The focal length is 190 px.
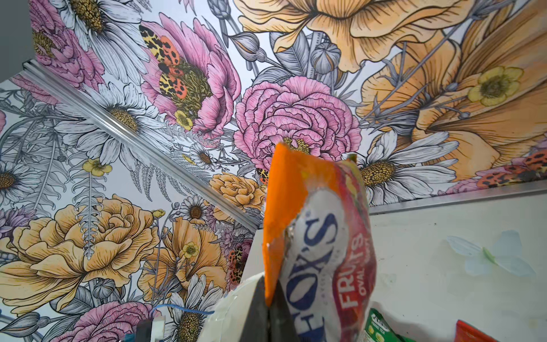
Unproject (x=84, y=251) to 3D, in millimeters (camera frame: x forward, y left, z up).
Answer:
(564, 540, -193)

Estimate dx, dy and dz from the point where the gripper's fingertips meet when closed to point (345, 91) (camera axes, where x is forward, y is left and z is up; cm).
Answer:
(28.4, -15.4, 21.7)

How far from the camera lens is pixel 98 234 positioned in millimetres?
593

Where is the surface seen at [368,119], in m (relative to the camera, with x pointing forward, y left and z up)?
(0.407, -0.214, 0.123)

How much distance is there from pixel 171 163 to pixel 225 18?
56.3 centimetres

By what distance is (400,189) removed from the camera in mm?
533

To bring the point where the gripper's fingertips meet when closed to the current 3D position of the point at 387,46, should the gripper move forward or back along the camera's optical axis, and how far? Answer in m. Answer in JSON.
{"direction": "forward", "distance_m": 0.214}

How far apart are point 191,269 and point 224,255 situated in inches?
6.02

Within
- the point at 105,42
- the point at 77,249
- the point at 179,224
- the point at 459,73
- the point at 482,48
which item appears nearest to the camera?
the point at 482,48

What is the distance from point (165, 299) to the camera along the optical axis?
67.7 cm

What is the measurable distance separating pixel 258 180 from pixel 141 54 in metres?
0.462

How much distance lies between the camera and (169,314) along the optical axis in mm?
674

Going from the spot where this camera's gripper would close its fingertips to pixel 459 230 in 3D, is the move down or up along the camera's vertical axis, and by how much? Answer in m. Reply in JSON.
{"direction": "down", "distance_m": 0.052}

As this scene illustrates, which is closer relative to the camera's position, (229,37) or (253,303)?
(253,303)

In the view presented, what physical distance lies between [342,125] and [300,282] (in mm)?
417

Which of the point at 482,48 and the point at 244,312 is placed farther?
the point at 244,312

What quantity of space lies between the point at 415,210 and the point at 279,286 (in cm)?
58.7

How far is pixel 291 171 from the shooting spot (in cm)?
8.5

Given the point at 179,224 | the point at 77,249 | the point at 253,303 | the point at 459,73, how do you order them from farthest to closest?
the point at 179,224 → the point at 77,249 → the point at 459,73 → the point at 253,303

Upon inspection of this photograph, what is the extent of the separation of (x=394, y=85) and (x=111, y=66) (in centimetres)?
67.4

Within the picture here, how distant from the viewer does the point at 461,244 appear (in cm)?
41.5

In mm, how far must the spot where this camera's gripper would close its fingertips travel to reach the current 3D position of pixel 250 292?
335

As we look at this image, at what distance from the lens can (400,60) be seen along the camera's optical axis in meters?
0.317

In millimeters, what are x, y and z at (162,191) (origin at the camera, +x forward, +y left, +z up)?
(747, 411, -38)

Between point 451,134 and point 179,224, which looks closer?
point 451,134

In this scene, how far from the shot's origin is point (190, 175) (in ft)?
2.662

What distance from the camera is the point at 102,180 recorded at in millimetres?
627
